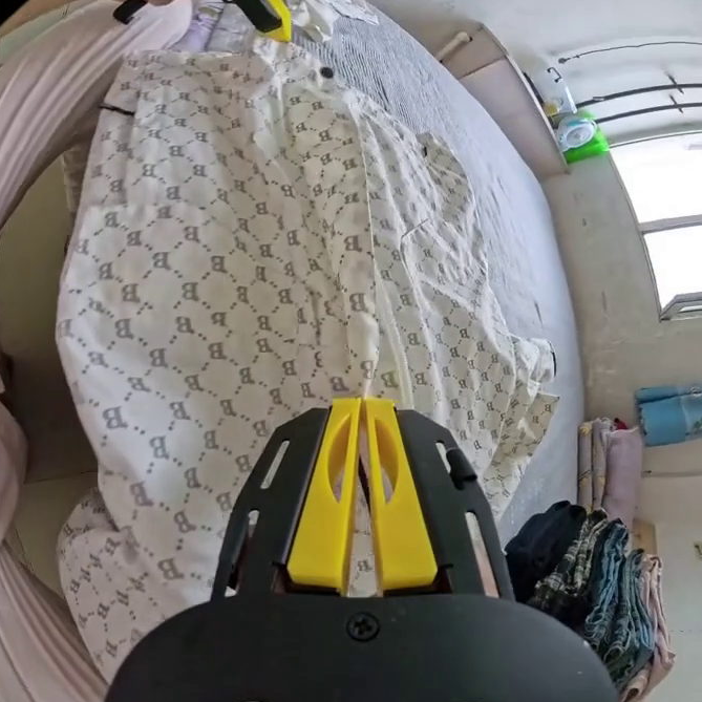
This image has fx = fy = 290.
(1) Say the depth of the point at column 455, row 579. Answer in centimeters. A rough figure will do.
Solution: Roughly 5 cm.
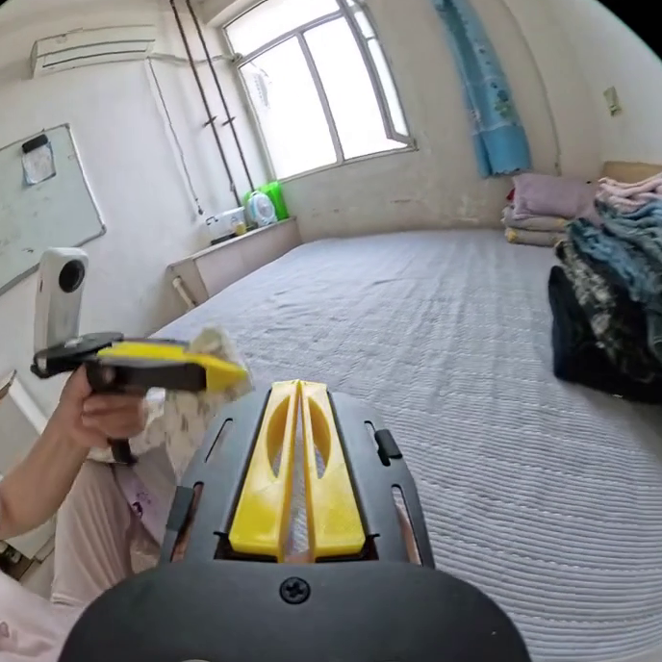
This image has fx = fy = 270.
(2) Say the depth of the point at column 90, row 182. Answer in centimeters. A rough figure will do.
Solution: Roughly 111 cm.
